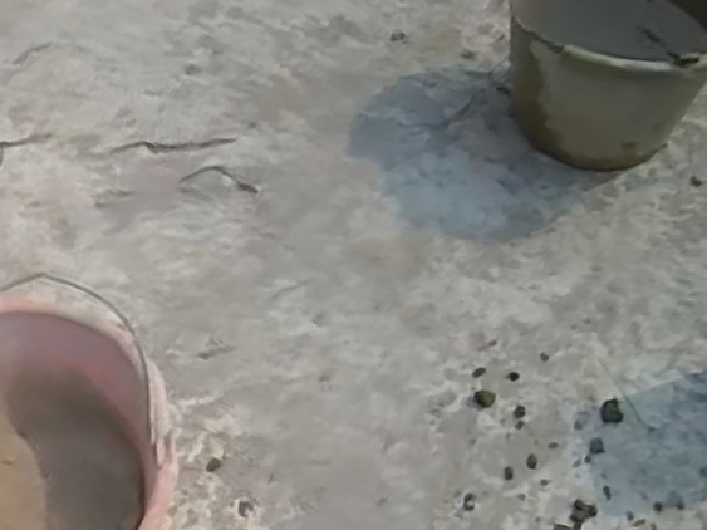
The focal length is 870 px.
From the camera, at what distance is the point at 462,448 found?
807 millimetres

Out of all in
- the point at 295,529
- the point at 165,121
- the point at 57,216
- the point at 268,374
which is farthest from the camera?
the point at 165,121

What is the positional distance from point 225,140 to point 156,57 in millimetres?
154

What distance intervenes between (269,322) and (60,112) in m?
0.39

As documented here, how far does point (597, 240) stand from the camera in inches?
37.98

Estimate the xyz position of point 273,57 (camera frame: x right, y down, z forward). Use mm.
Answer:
(-101, -262, 1093)

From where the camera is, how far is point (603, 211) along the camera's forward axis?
38.87 inches

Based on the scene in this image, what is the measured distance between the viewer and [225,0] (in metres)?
1.17

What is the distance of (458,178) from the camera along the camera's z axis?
1.00 meters

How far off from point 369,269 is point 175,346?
8.43 inches

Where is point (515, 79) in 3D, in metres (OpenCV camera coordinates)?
(0.193, -0.220, 1.029)

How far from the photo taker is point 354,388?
2.743 ft

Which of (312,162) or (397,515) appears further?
(312,162)

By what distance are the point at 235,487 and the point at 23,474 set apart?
17.6 centimetres

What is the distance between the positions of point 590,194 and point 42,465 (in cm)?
65.1

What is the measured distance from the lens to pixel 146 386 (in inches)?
26.04

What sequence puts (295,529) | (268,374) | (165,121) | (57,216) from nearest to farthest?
(295,529)
(268,374)
(57,216)
(165,121)

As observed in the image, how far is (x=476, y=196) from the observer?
985 mm

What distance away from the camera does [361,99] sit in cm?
108.0

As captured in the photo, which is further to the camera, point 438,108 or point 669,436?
point 438,108

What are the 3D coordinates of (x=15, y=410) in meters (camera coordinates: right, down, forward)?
(-0.281, 0.121, 0.739)

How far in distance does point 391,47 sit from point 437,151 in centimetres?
19.6

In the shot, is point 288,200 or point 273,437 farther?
point 288,200
